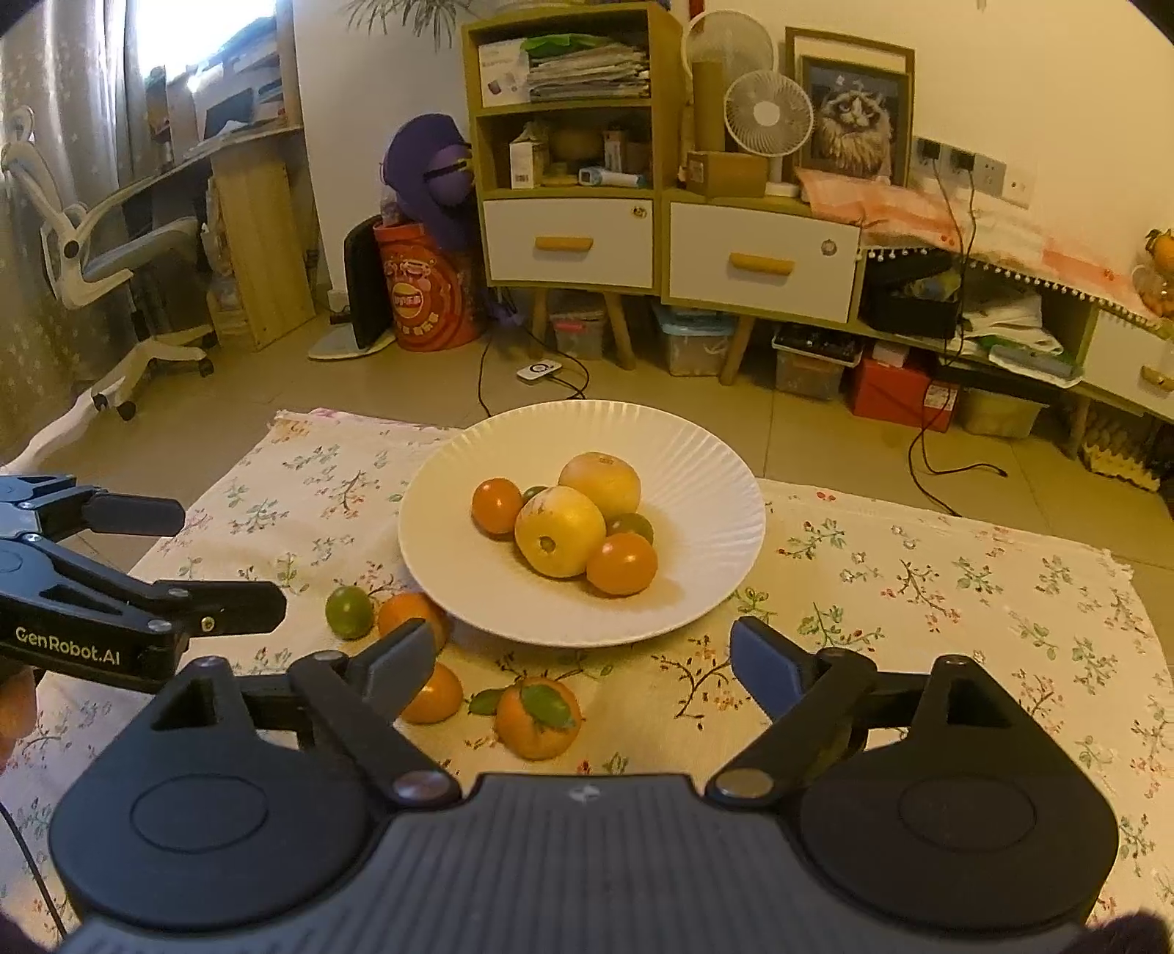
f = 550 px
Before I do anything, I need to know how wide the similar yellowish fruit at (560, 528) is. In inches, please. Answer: Maybe 1.8 in.
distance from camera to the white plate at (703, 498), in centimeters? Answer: The white plate at (703, 498) sits about 33.2 cm away.
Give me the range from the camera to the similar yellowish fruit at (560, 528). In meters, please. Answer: The similar yellowish fruit at (560, 528) sits about 0.290 m away.
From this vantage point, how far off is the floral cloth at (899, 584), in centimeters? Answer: Looks like 29.5 cm.
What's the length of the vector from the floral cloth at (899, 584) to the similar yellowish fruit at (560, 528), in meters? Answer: Roughly 0.212 m.
